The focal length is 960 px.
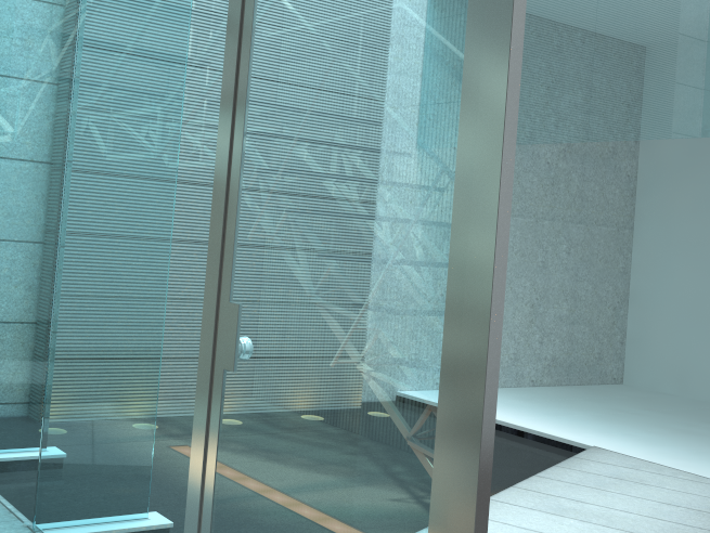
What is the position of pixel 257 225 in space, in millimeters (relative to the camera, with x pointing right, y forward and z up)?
(-202, 1982, 84)

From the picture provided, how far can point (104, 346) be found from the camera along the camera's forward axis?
8.41ft

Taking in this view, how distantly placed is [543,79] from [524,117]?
0.80 feet

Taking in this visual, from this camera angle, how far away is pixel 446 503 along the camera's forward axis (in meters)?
1.51

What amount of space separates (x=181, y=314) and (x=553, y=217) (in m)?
5.22

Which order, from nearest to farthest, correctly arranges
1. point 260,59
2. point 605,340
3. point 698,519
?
point 260,59
point 698,519
point 605,340

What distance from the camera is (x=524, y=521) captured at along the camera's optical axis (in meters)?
3.56

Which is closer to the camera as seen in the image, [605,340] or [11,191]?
[11,191]

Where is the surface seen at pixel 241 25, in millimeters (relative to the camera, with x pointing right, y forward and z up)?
(-249, 2069, 529)

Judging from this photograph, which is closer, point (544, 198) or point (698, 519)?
point (698, 519)

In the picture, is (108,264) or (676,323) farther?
(676,323)

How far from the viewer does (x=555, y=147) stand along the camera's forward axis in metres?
7.06

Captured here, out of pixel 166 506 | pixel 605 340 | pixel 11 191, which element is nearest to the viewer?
pixel 166 506

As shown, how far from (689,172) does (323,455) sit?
20.3 feet

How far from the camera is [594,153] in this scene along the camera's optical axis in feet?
24.1

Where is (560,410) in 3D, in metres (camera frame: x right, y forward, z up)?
(1.27, 6.16, -0.89)

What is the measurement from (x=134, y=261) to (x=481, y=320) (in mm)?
1242

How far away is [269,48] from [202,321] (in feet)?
2.03

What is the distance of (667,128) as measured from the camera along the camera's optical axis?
4.81 meters

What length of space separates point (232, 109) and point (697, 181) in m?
5.89

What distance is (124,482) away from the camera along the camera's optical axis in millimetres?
2424

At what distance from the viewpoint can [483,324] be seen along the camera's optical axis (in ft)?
4.79

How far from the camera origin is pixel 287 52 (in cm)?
192
